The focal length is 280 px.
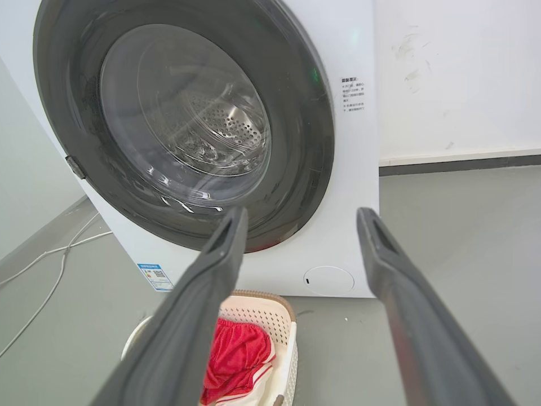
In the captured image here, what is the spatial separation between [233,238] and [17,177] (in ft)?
4.730

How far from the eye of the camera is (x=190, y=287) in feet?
0.259

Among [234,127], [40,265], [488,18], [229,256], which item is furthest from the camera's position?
[40,265]

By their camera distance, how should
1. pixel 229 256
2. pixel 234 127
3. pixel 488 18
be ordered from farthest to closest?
pixel 488 18, pixel 234 127, pixel 229 256

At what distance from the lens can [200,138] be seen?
54.7cm

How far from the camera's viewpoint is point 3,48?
47.6 centimetres

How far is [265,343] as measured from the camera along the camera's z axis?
58.2cm

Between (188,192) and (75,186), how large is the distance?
110.1 centimetres

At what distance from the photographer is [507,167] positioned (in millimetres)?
942

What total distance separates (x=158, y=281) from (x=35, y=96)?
501mm

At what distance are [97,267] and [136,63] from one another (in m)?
0.858

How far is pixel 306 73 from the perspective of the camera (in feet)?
1.064

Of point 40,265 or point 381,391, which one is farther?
point 40,265

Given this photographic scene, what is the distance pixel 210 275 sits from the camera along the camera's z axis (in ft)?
0.274

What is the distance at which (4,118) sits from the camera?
1.099 m

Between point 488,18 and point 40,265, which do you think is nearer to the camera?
point 488,18

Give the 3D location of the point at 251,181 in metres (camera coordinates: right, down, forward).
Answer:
(-0.036, -0.042, 0.532)

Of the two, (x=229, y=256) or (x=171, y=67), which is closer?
(x=229, y=256)

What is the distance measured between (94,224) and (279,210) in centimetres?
118.2

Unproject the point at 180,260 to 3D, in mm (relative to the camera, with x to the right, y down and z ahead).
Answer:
(-219, 141, 704)

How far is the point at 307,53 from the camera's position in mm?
314

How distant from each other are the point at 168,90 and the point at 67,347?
0.754 meters

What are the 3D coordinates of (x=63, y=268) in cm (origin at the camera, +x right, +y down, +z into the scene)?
(-77.8, 24.6, 110.8)
